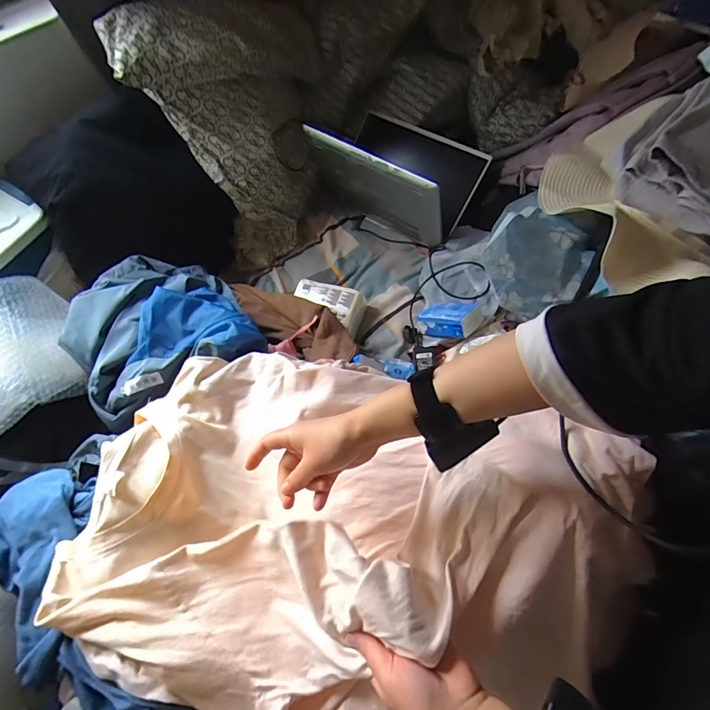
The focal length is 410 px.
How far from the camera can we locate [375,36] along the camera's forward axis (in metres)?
0.833

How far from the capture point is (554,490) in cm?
40.2

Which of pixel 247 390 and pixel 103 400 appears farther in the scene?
pixel 103 400

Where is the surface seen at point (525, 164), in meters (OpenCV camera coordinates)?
(0.329, -0.366, 0.784)

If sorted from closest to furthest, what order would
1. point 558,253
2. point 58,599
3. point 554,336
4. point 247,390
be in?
point 554,336
point 58,599
point 558,253
point 247,390

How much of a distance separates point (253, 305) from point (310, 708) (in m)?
0.621

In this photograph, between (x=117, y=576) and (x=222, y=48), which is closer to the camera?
(x=117, y=576)

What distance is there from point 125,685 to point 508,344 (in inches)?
18.50

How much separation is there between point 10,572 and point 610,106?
1027mm

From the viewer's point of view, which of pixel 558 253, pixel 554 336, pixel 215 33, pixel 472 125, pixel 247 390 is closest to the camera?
pixel 554 336

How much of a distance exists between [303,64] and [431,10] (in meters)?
0.278

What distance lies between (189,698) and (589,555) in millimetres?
402

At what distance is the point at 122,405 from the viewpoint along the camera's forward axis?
2.016ft

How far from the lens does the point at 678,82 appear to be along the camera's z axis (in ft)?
2.010

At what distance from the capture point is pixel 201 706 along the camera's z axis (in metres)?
0.388

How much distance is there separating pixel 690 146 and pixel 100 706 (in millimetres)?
804

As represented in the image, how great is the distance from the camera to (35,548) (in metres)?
0.455

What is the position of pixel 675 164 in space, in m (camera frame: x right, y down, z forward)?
(0.310, -0.184, 0.394)

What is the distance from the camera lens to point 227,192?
78.6 centimetres

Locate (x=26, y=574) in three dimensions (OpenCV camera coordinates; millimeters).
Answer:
(-357, 239, 441)

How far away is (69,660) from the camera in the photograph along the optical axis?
1.348 ft

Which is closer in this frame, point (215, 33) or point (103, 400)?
point (103, 400)

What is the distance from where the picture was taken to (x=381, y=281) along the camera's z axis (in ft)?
2.836
